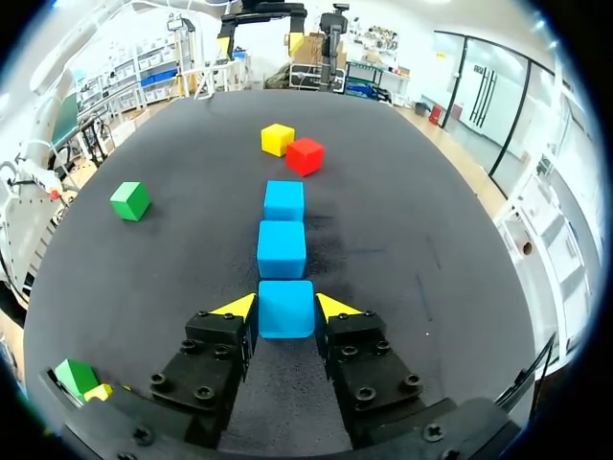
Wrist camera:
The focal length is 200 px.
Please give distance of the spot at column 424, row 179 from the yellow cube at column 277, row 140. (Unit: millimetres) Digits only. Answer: 209
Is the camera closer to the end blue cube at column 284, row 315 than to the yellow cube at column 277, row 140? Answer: yep
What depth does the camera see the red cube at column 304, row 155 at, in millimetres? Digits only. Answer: 203
